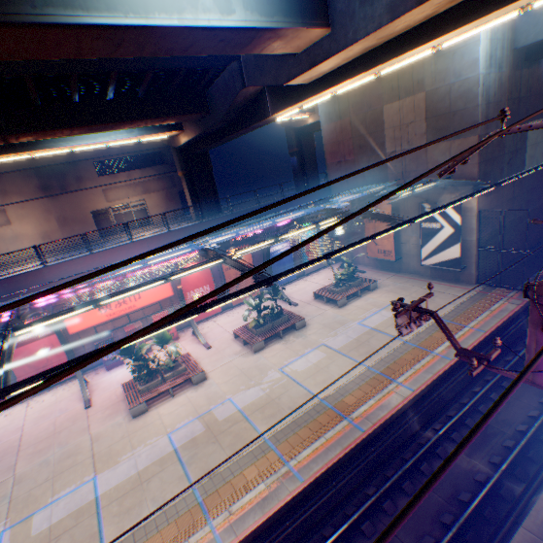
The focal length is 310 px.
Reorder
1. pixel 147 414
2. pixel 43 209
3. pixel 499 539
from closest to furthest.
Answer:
pixel 499 539 → pixel 147 414 → pixel 43 209

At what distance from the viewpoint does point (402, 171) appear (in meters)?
22.2

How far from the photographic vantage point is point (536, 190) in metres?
23.5

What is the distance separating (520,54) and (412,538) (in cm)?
2496

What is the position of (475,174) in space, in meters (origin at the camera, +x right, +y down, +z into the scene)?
(11.80, -5.59, 18.53)

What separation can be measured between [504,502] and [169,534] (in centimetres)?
1043

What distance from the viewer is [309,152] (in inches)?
1478

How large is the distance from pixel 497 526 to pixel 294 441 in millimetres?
6464

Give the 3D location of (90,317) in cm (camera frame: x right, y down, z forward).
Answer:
(-1123, 286, 1893)

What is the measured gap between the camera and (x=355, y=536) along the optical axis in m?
9.39

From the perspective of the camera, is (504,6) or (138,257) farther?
(504,6)

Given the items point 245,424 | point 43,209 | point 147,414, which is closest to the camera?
point 245,424

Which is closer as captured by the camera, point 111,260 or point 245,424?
point 245,424

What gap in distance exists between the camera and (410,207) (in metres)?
22.6

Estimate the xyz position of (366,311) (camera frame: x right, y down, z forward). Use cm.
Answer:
(610, 260, 2006)

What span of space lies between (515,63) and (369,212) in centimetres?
1395

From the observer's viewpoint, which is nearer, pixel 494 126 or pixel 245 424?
pixel 245 424

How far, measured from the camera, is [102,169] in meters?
36.8

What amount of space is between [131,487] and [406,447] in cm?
1057

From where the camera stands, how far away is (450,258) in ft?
67.2

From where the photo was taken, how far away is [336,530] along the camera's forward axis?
962 centimetres

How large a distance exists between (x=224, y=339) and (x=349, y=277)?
999 centimetres

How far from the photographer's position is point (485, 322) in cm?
1658
